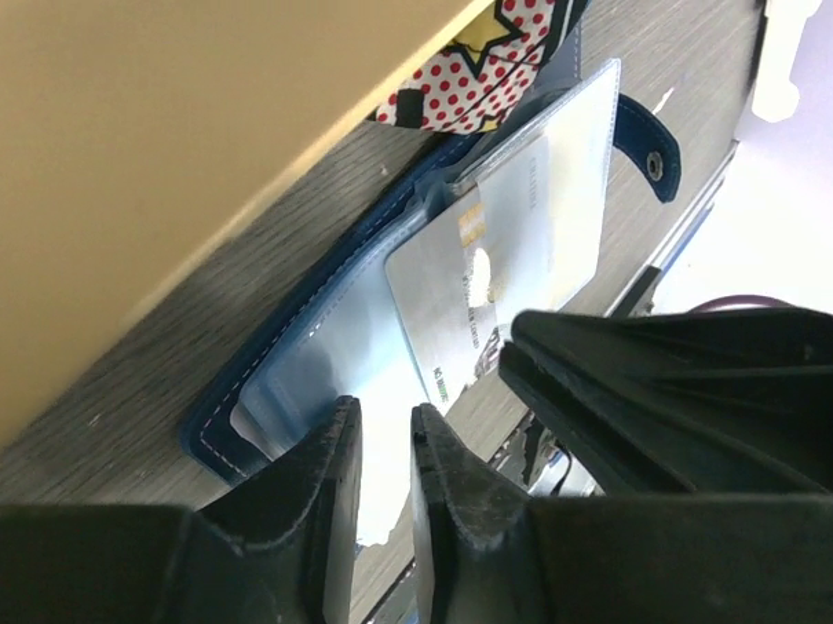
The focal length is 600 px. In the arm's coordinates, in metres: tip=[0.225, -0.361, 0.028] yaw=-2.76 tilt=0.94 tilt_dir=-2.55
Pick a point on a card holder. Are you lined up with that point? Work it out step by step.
Card holder: pixel (328, 350)
Spot straight below the gripper: (338, 382)
Gap right in the image ≈ -0.009 m
Gap up in the image ≈ 0.021 m
Image right, in the arm's axes = (cos(yaw), sin(yaw)) = (cos(-2.76), sin(-2.76)) = (-0.928, -0.372)
Image up, in the arm's axes = (-sin(yaw), cos(yaw)) = (0.372, -0.928)
Move = gap right × image right + gap up × image up = -0.009 × (-0.928, -0.372) + 0.021 × (0.372, -0.928) = (0.016, -0.016) m
Goal = tip + move = (0.225, -0.361) + (0.016, -0.016) = (0.241, -0.377) m
Distance to move = √(0.016² + (-0.016)²) = 0.023 m
Lined up (within 0.02 m)? 0.023 ≥ 0.02, so no
